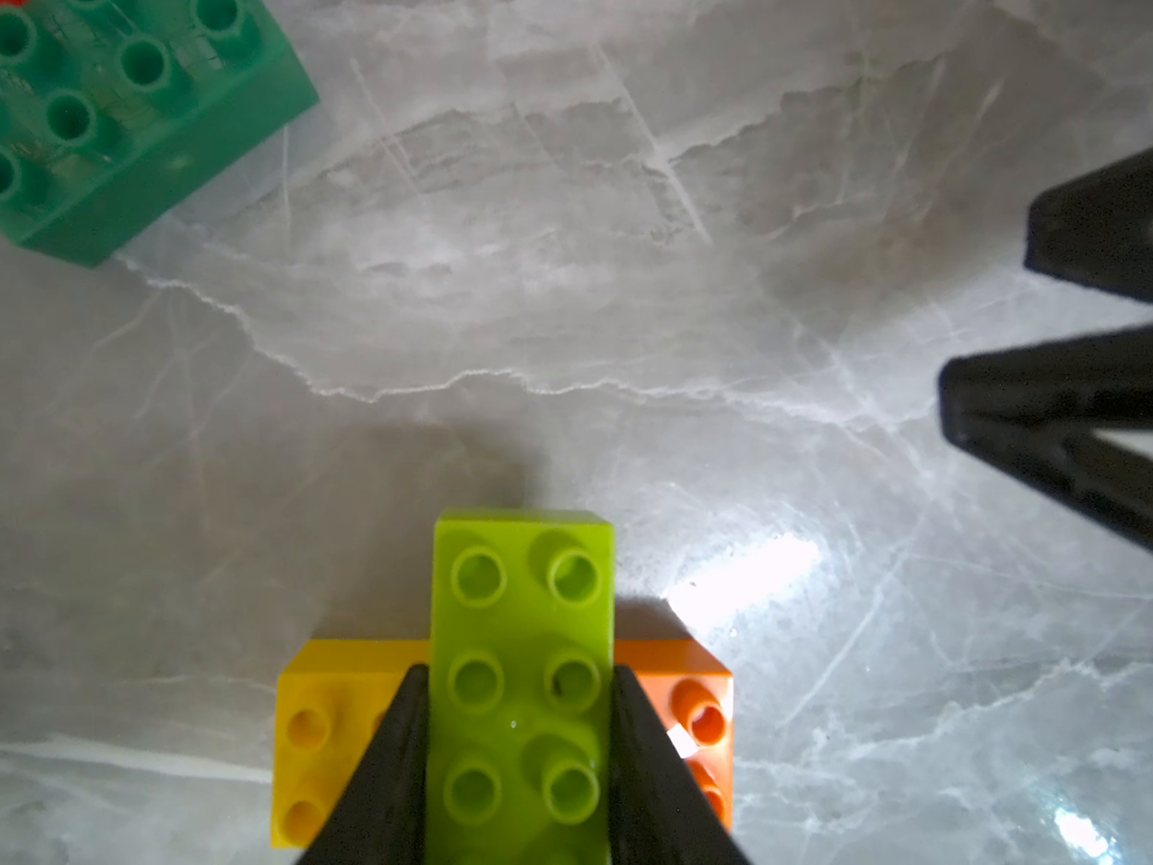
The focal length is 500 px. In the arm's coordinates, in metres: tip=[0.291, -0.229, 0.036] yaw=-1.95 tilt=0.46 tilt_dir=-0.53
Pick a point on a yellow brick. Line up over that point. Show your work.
Yellow brick: pixel (311, 730)
Where the gripper would land: (516, 697)
Error right in the picture ≈ -0.042 m
Error up in the picture ≈ -0.010 m
Picture right, in the arm's axes = (cos(yaw), sin(yaw)) = (cos(-1.95), sin(-1.95)) = (-0.370, -0.929)
Picture up, in the arm's axes = (-sin(yaw), cos(yaw)) = (0.929, -0.370)
Move = error right · picture right + error up · picture up = -0.042 · (-0.370, -0.929) + (-0.010) · (0.929, -0.370) = (0.006, 0.043) m
New position = tip + move = (0.291, -0.229) + (0.006, 0.043) = (0.297, -0.186) m
Length of the move = √(0.006² + 0.043²) = 0.043 m
Lined up before the move (within 0.02 m)? 0.043 ≥ 0.02, so no
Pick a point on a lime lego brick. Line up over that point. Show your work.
Lime lego brick: pixel (521, 594)
Where the gripper would land: (516, 697)
Error right in the picture ≈ 0.000 m
Error up in the picture ≈ 0.022 m
Picture right, in the arm's axes = (cos(yaw), sin(yaw)) = (cos(-1.95), sin(-1.95)) = (-0.370, -0.929)
Picture up, in the arm's axes = (-sin(yaw), cos(yaw)) = (0.929, -0.370)
Move = error right · picture right + error up · picture up = 0.000 · (-0.370, -0.929) + 0.022 · (0.929, -0.370) = (0.020, -0.008) m
New position = tip + move = (0.291, -0.229) + (0.020, -0.008) = (0.311, -0.237) m
Length of the move = √(0.020² + (-0.008)²) = 0.022 m
Lined up before the move (within 0.02 m)? 0.022 ≥ 0.02, so no
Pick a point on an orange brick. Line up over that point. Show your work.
Orange brick: pixel (705, 719)
Where the gripper would land: (516, 697)
Error right in the picture ≈ 0.041 m
Error up in the picture ≈ -0.012 m
Picture right, in the arm's axes = (cos(yaw), sin(yaw)) = (cos(-1.95), sin(-1.95)) = (-0.370, -0.929)
Picture up, in the arm's axes = (-sin(yaw), cos(yaw)) = (0.929, -0.370)
Move = error right · picture right + error up · picture up = 0.041 · (-0.370, -0.929) + (-0.012) · (0.929, -0.370) = (-0.026, -0.034) m
New position = tip + move = (0.291, -0.229) + (-0.026, -0.034) = (0.265, -0.263) m
Length of the move = √((-0.026)² + (-0.034)²) = 0.043 m
Lined up before the move (within 0.02 m)? 0.043 ≥ 0.02, so no
